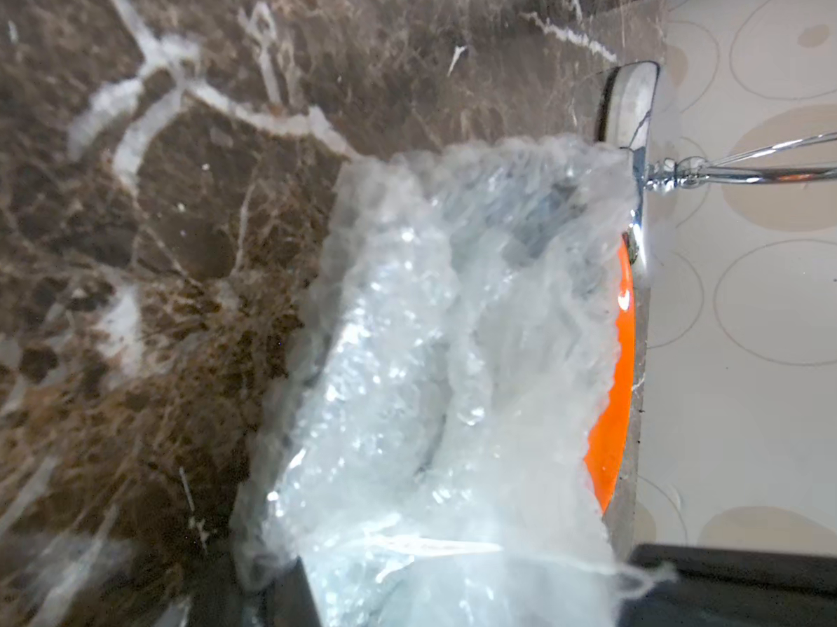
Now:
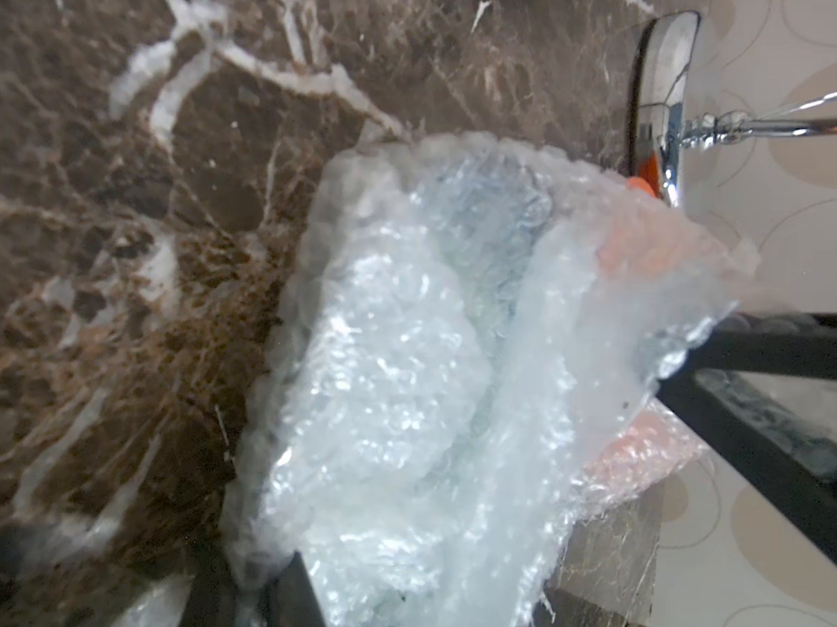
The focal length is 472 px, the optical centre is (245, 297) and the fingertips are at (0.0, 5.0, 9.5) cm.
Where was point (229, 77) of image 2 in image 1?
[201, 117]
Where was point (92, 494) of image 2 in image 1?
[36, 577]
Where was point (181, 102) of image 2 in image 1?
[148, 143]
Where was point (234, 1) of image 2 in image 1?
[207, 39]
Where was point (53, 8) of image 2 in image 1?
[6, 41]
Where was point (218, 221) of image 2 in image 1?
[186, 269]
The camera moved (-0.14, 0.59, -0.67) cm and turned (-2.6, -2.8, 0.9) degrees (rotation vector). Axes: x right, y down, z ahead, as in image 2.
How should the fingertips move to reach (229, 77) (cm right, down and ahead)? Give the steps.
Match in image 1: (201, 117)
Lens distortion: small, but non-square pixels can throw off triangulation
Depth ≈ 10.1 cm
Right of the camera ≈ -0.3 cm
Down from the camera ≈ -4.4 cm
Offset = (right, down, depth) − fingertips = (-0.3, -4.4, 10.1) − (0.0, 5.0, 9.5) = (-0.3, -9.4, 0.6) cm
If I closed now, would that point be between the fingertips? no
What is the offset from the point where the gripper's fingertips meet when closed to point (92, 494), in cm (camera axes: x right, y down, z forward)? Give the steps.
Match in image 1: (36, 577)
Lens distortion: small
Without the rotation = (36, 577) rotated by (2.6, 2.8, -0.9) degrees = (72, 547)
Disparity in y = 547 − 494 = 53 px
Pixels from centre = 547 − 297 = 250 px
Depth = (focal length × move down − pixels from centre × move ahead) / disparity = (472 × 0.59 − 250 × (-0.67)) / 53 = (278.48 − (-167.5)) / 53 = 445.98 / 53 = 8.4 cm
Right of the camera ≈ -2.7 cm
Down from the camera ≈ 3.3 cm
Offset = (right, down, depth) − fingertips = (-2.7, 3.3, 8.4) − (0.0, 5.0, 9.5) = (-2.7, -1.7, -1.1) cm
If I closed now, would that point be between the fingertips? no
